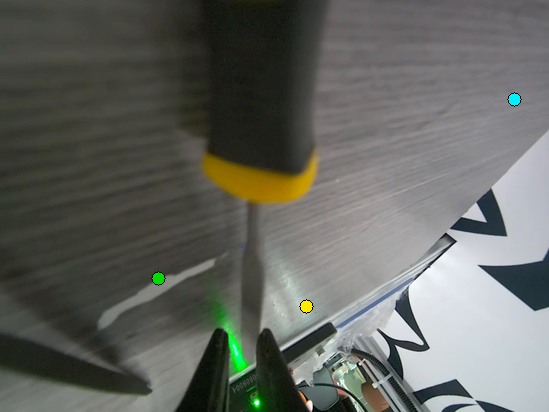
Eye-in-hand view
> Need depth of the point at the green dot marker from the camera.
~57 mm
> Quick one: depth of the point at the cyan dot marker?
~113 mm
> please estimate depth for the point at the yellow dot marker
~163 mm
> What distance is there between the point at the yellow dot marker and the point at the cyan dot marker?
~144 mm
